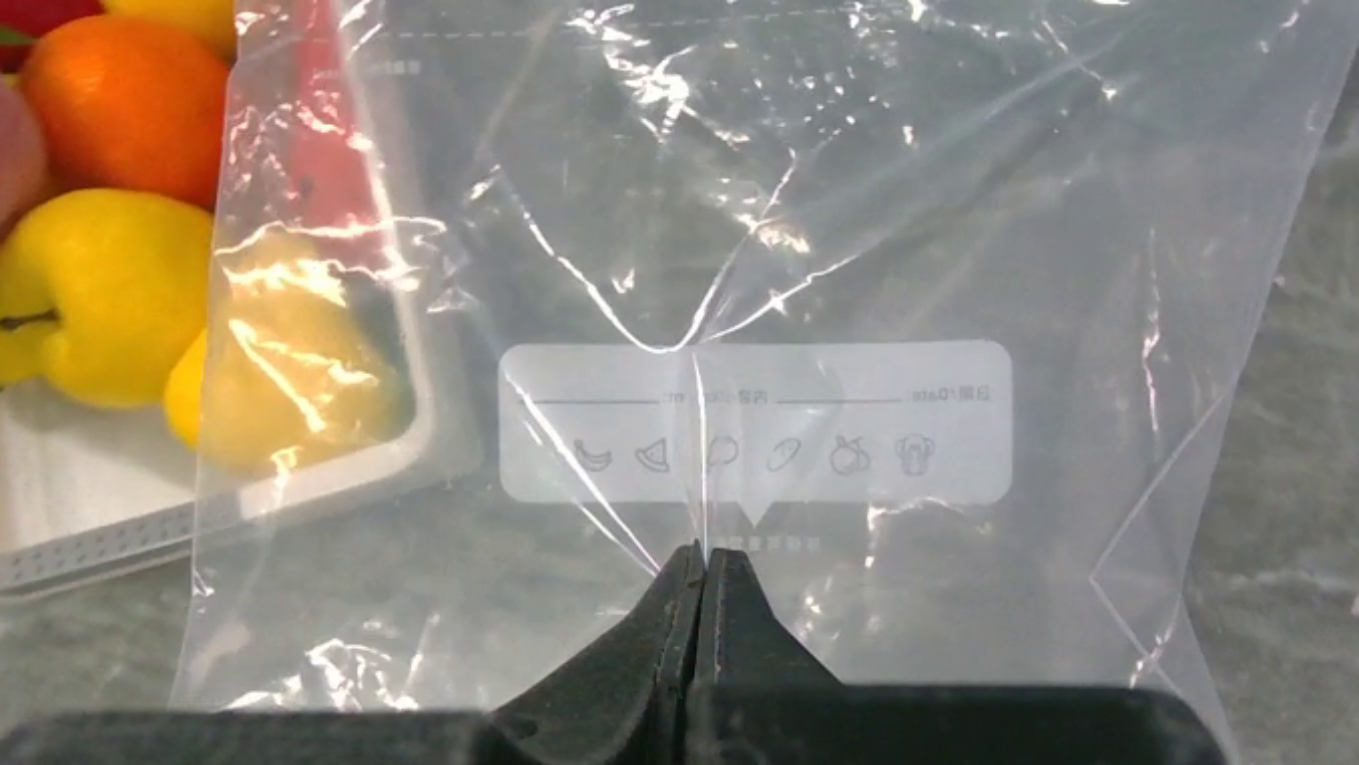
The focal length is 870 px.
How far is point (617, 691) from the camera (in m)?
0.084
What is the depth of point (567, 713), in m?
0.077
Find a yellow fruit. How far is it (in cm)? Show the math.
Pixel: (107, 249)
Edges: (92, 404), (109, 192)
Size in the image = √((109 - 92)² + (404 - 192)²) = 213 px
True size ≈ 7.4 cm
Depth = focal length · true size / size in the image = 870 · 7.4 / 213 = 30.2 cm
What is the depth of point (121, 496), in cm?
34.7
